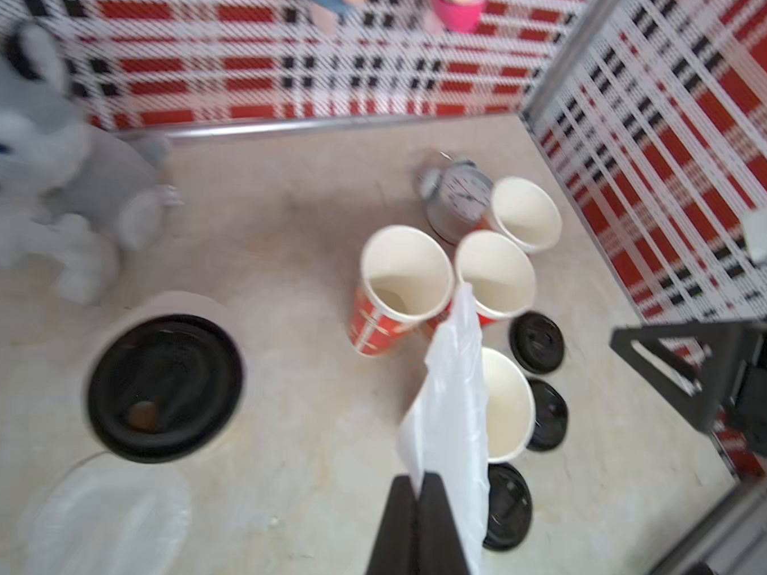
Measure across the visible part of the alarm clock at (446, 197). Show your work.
True size ≈ 11.1 cm
Edge pixels: (425, 215), (479, 170)
Apparent size = √((479 − 425)² + (215 − 170)²) = 70 px
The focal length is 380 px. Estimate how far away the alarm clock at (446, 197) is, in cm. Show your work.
Depth = focal length × true size / apparent size = 380 × 11.1 / 70 = 60.3 cm
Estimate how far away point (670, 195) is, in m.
0.647
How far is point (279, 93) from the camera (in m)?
0.593
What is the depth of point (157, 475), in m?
0.364
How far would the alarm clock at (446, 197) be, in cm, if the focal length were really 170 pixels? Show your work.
Depth = focal length × true size / apparent size = 170 × 11.1 / 70 = 27.0 cm
